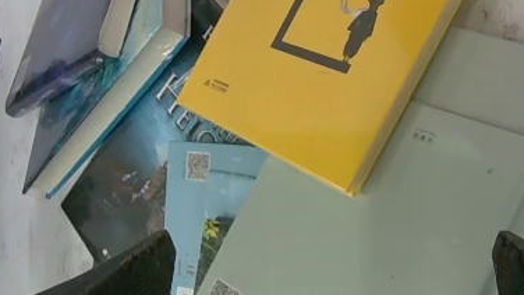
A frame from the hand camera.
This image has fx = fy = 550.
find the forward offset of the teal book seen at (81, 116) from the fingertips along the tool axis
Roughly 0.213 metres
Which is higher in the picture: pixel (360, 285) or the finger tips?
The finger tips
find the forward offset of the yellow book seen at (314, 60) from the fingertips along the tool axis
Roughly 0.161 metres
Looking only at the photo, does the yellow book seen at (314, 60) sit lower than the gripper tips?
No
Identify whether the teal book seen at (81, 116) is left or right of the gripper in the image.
Left
